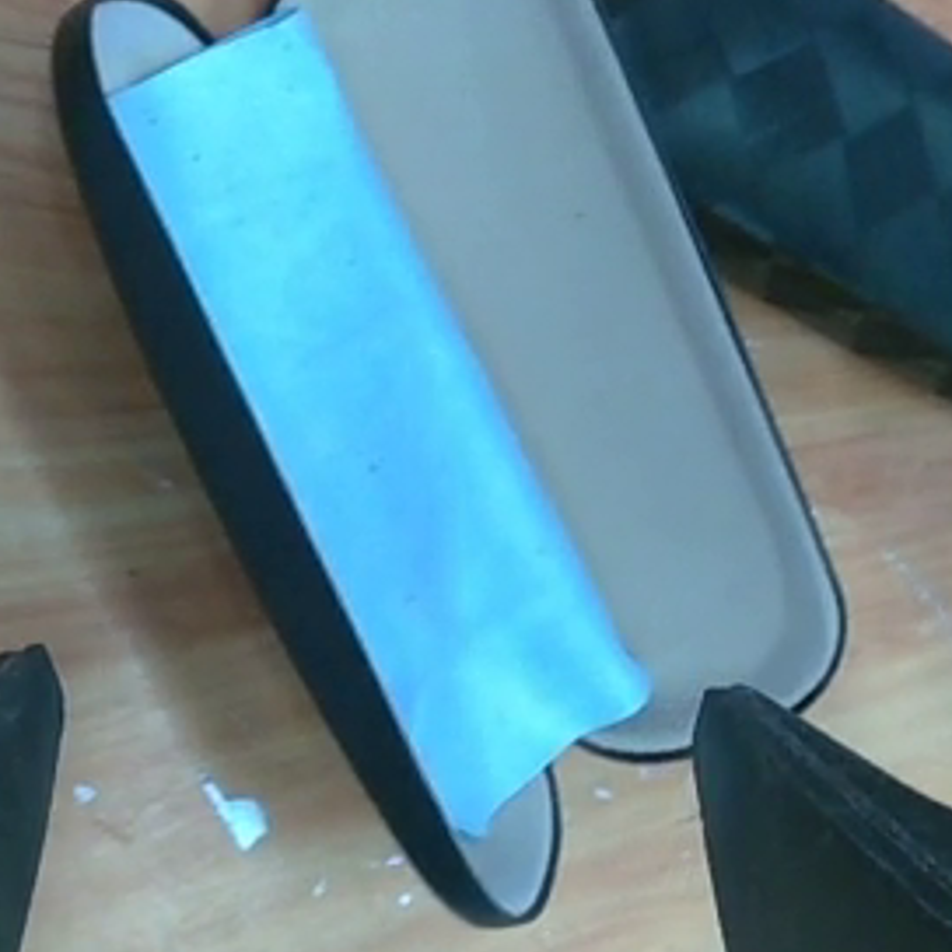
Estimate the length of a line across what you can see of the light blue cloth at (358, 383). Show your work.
Actual size ≈ 13.9 cm
Edge pixels: (190, 56), (552, 760)
Size in pixels = √((552 - 190)² + (760 - 56)²) = 792 px
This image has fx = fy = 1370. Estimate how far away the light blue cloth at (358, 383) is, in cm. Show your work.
Distance = focal length × actual size / size in pixels = 1370 × 13.9 / 792 = 24.0 cm
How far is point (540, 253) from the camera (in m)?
0.244
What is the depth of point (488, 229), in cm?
24.1
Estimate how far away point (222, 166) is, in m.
0.228
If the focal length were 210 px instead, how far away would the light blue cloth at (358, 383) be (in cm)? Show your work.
Distance = focal length × actual size / size in pixels = 210 × 13.9 / 792 = 3.7 cm
